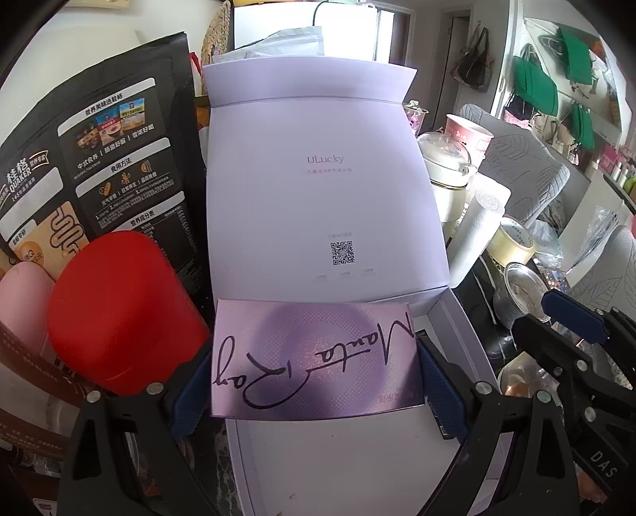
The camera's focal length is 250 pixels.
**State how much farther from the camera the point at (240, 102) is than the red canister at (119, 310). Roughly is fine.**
About 115 mm further away.

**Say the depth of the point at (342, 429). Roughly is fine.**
The camera is 181 mm from the point at (342, 429).

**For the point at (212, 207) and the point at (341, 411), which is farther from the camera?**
That would be the point at (212, 207).

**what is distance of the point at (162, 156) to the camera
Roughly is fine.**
Its depth is about 144 mm.

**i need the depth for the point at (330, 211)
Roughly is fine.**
Looks like 205 mm.

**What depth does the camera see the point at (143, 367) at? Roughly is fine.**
Around 101 mm.

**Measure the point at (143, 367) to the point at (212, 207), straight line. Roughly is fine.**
It comes to 139 mm.

